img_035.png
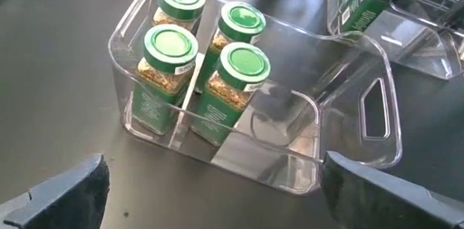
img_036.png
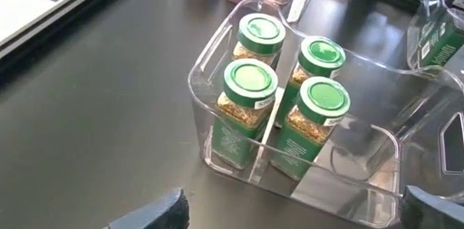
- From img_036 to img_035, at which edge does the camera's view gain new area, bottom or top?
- bottom
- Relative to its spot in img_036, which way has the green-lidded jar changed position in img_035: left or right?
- left
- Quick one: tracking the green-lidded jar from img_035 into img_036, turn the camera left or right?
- right
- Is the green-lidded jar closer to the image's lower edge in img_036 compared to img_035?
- yes
